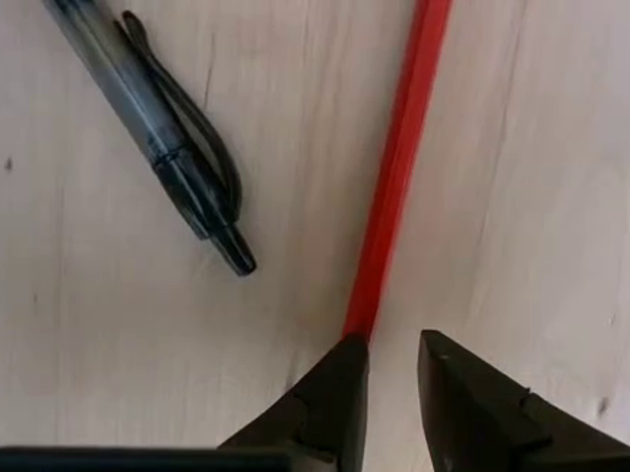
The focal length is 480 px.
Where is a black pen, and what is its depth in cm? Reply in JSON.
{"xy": [158, 132], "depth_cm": 8.2}
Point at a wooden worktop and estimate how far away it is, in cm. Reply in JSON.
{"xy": [626, 190], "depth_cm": 9.7}
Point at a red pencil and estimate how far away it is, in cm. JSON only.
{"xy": [395, 161], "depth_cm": 8.8}
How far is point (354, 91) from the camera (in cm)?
8.4
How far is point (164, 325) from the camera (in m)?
0.092
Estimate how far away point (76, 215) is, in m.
0.084
